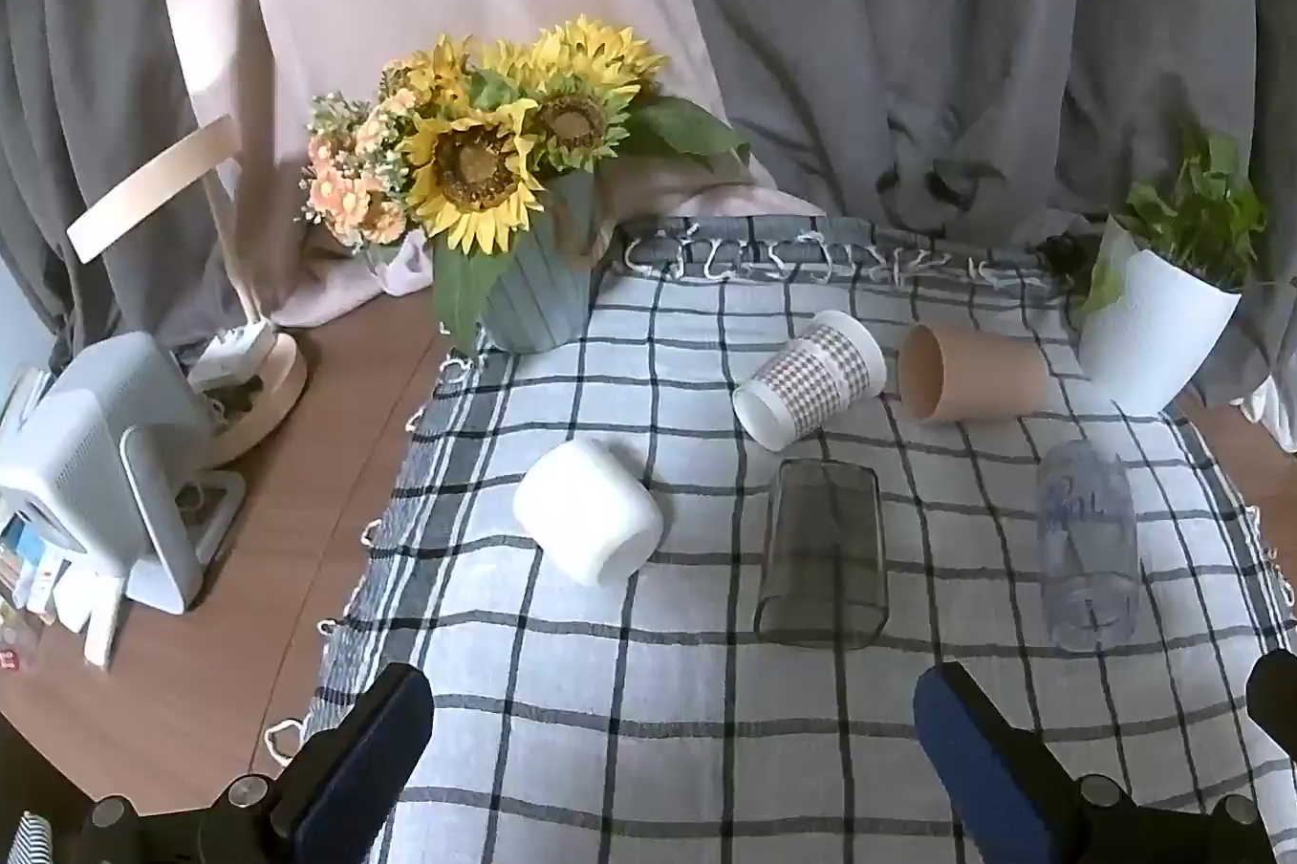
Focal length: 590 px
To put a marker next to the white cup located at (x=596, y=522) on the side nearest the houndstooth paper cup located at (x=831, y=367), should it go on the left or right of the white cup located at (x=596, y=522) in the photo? Right.
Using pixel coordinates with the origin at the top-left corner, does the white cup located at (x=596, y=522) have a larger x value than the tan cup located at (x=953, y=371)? No.
